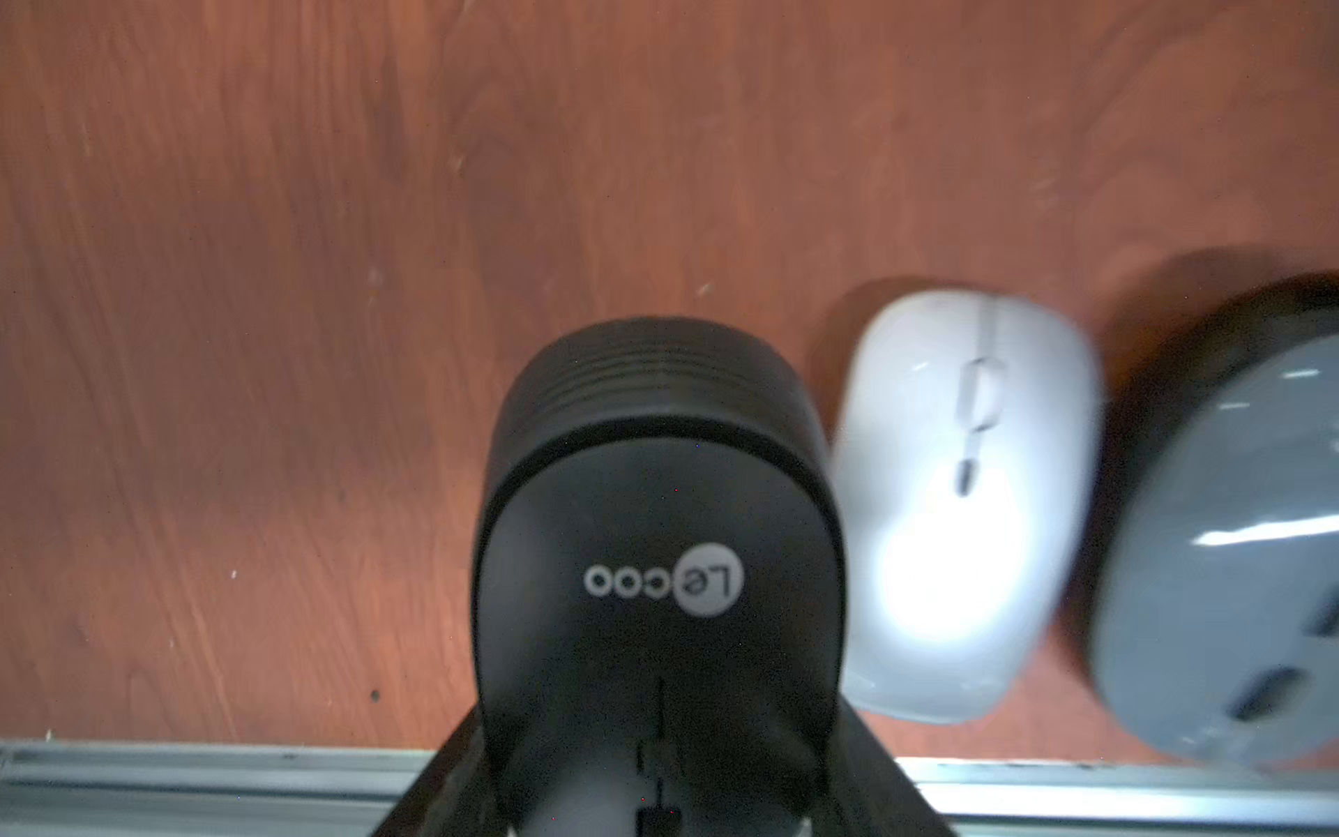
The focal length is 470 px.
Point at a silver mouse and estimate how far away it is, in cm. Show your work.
Pixel: (969, 425)
Endpoints: (922, 721), (990, 294)
Size in pixels = sqrt((990 - 922)^2 + (721 - 294)^2) = 432 px
Real size ≈ 10.5 cm
Depth = focal length * real size / size in pixels = 470 * 10.5 / 432 = 11.4 cm
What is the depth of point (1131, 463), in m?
0.111
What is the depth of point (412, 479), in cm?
16.9
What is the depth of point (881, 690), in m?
0.126
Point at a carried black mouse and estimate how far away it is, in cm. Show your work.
Pixel: (1215, 614)
Endpoints: (1213, 315), (1213, 759)
Size in pixels = 759 - 315 = 444 px
Real size ≈ 10.3 cm
Depth = focal length * real size / size in pixels = 470 * 10.3 / 444 = 10.9 cm
